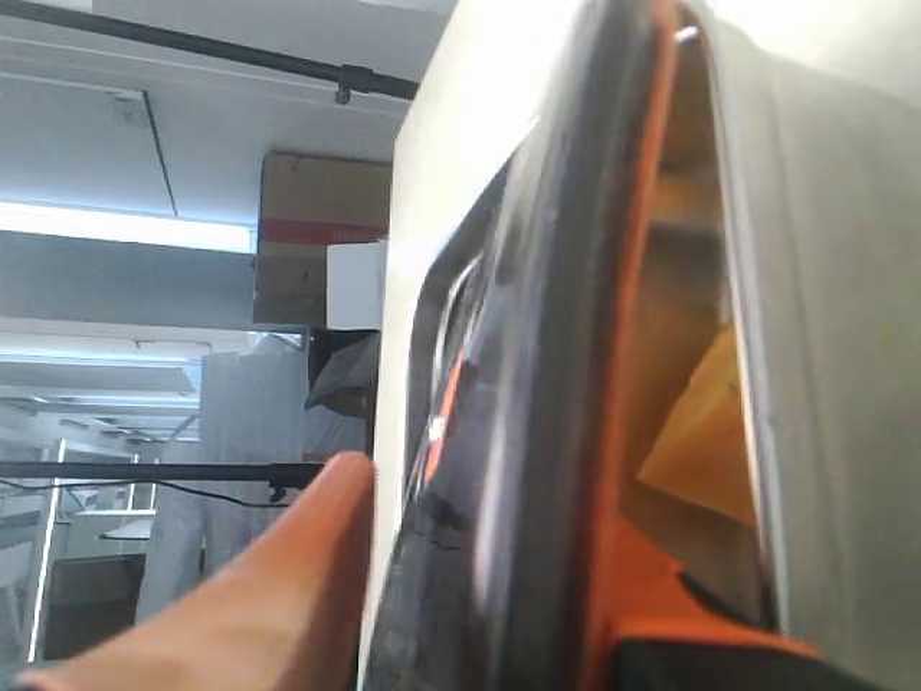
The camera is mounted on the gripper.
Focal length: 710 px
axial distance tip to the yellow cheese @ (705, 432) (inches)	0.7
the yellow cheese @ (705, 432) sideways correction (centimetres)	4.8 right
